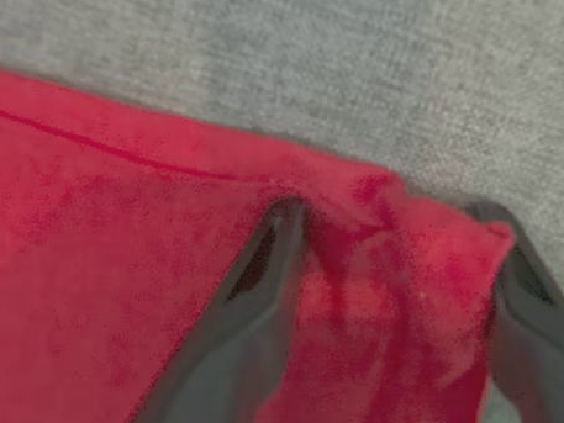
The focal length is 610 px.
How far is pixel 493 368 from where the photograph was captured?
0.09 meters

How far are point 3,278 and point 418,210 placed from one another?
0.223 ft

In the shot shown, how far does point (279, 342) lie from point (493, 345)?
0.03m

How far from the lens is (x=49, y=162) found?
100 millimetres

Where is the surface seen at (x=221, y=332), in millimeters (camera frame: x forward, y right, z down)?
(82, -8, 16)

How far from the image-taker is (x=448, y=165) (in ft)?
0.31

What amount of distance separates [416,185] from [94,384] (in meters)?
0.06

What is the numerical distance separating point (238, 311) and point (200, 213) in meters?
0.02

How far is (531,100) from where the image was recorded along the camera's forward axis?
0.09 m

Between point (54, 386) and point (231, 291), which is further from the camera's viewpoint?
point (54, 386)

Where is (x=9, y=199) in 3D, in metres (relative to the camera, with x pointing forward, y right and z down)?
(0.102, -0.043, -0.002)

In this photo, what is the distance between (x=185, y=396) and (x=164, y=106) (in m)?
0.04

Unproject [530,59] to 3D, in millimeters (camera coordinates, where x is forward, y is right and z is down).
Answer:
(88, 38, -23)

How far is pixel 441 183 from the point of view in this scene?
0.09 m

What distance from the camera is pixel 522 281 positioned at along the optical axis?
0.280ft

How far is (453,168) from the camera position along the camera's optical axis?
0.306 feet

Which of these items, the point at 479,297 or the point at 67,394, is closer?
the point at 479,297

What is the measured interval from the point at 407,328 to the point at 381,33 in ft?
0.16

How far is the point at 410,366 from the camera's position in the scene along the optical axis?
101mm

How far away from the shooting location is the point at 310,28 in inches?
3.58
